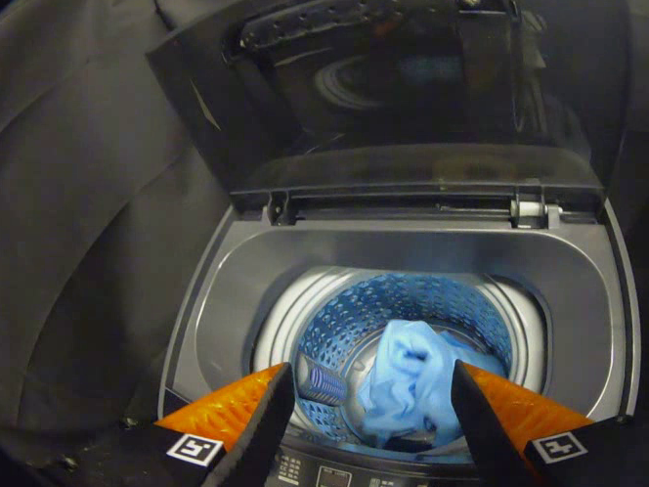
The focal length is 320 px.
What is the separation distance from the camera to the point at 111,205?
1.805 feet

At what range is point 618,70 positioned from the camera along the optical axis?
10.3cm

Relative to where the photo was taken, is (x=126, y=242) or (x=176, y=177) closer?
(x=126, y=242)

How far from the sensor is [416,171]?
9.28 inches

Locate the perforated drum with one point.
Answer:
[408, 301]

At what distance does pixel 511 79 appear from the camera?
15.2 cm

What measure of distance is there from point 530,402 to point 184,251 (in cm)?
75.5

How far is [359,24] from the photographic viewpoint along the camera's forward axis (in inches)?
5.92

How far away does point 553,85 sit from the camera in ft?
0.461

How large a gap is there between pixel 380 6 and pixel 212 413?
0.791ft

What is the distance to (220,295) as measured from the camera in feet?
0.816

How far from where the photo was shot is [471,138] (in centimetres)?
19.9

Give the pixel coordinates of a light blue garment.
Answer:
(408, 386)

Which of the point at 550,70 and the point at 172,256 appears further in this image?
the point at 172,256

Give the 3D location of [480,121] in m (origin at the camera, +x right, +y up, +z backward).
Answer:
(0.103, 0.098, -0.187)

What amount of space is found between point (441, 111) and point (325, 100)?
8.2cm

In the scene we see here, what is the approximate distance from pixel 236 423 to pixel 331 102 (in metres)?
0.223

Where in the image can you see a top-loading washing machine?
(584, 292)

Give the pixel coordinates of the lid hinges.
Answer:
(525, 209)

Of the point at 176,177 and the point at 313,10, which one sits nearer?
the point at 313,10

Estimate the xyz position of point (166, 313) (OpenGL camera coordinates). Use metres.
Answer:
(-0.390, -0.188, -0.696)
